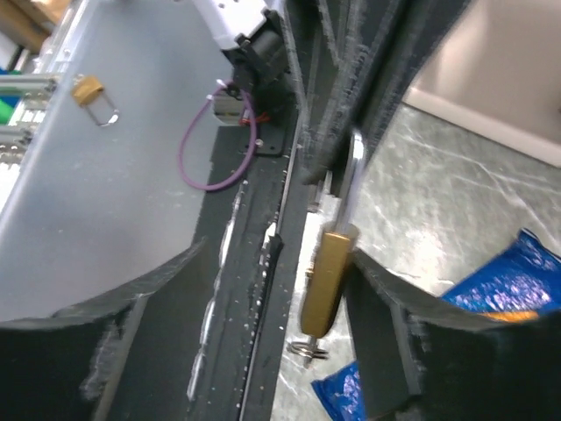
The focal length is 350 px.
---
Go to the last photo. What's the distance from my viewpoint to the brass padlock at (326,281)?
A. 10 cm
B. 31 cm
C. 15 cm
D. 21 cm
A
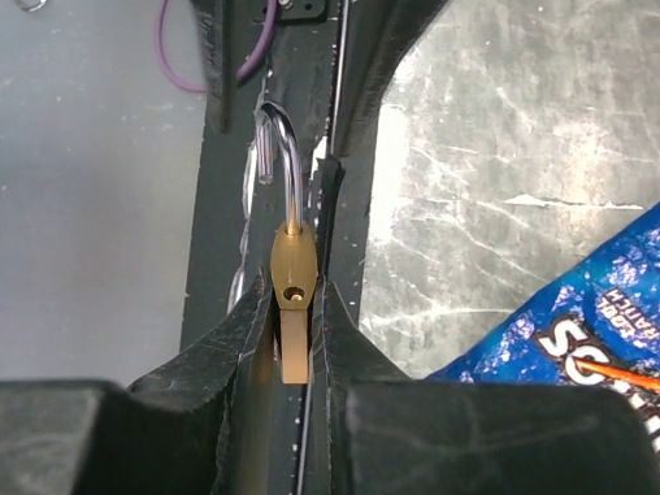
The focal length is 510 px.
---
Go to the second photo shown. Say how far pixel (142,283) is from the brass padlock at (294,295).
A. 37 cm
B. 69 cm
A
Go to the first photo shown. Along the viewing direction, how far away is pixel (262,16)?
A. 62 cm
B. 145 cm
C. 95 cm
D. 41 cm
D
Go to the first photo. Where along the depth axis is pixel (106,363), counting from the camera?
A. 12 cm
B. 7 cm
B
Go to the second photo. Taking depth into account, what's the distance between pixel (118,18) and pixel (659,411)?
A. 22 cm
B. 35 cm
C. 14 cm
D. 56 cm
D
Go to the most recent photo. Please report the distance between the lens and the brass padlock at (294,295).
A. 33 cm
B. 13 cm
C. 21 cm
B
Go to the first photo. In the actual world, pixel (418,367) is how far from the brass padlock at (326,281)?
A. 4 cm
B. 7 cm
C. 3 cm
A
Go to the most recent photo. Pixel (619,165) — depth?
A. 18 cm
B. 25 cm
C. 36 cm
C
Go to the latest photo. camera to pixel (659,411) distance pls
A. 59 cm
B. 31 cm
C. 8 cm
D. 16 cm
B
